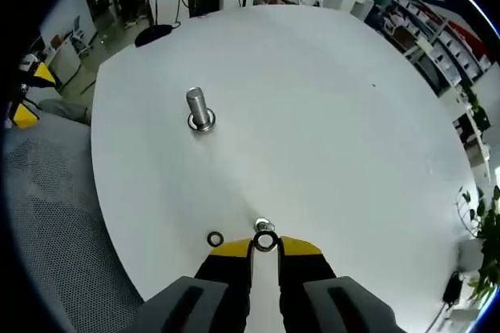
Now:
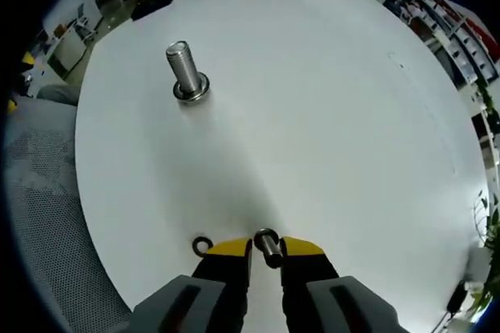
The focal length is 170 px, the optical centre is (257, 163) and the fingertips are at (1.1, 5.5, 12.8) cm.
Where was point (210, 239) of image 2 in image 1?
[221, 233]
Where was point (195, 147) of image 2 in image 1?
[207, 167]
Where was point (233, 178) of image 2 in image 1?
[237, 190]
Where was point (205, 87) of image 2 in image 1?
[212, 120]
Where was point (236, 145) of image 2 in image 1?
[238, 165]
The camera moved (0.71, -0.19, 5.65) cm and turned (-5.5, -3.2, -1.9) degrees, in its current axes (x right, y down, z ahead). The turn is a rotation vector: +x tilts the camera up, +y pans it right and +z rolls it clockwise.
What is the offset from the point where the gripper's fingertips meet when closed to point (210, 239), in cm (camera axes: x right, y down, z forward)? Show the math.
Match in image 1: (221, 233)
Lens distortion: small
Corrected for the turn = (221, 233) rotated by (5.5, 3.2, 1.9) degrees = (230, 213)
Shift in y = 213 − 239 = -26 px
Pixels from centre = 213 − 163 = 50 px
Depth = (focal length × move down − pixels from centre × move ahead) ÷ shift = (170 × (-0.19) − 50 × 5.65) ÷ (-26) = (-32.3 − 282.5) ÷ (-26) = -314.8 ÷ (-26) = 12.1 cm
Right of the camera ≈ -3.7 cm
Down from the camera ≈ 6.0 cm
From the fingertips = (right, down, depth) − fingertips = (-3.7, 6.0, 12.1) − (1.1, 5.5, 12.8) = (-4.8, 0.5, -0.7) cm
If I closed now, would that point be between the fingertips? maybe
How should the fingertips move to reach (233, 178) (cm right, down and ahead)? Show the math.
Match in image 1: (237, 190)
Lens distortion: small
Corrected for the turn = (237, 190) rotated by (5.5, 3.2, 1.9) degrees = (246, 173)
Shift in x = 246 − 233 = 13 px
Pixels from centre = 246 − 257 = -11 px
Depth = (focal length × move right − pixels from centre × move ahead) ÷ shift = (170 × 0.71 − (-11) × 5.65) ÷ 13 = (120.7 − (-62.15)) ÷ 13 = 182.85 ÷ 13 = 14.1 cm
Right of the camera = (x − centre x) × depth ÷ focal length = (233 − 257) × 14.1 ÷ 170 = -2.0 cm
Down from the camera = (y − centre y) × depth ÷ focal length = (178 − 163) × 14.1 ÷ 170 = 1.2 cm
From the fingertips = (right, down, depth) − fingertips = (-2.0, 1.2, 14.1) − (1.1, 5.5, 12.8) = (-3.1, -4.3, 1.3) cm
If I closed now, would that point be between the fingertips? no
